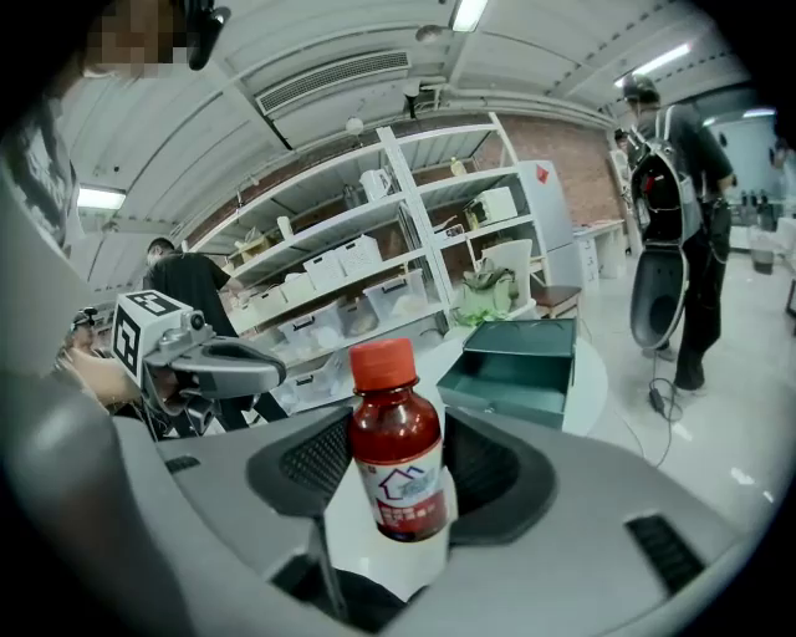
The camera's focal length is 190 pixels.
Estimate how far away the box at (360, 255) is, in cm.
137.2
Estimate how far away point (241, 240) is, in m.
1.51
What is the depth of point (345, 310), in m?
1.30
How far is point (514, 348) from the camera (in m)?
0.35
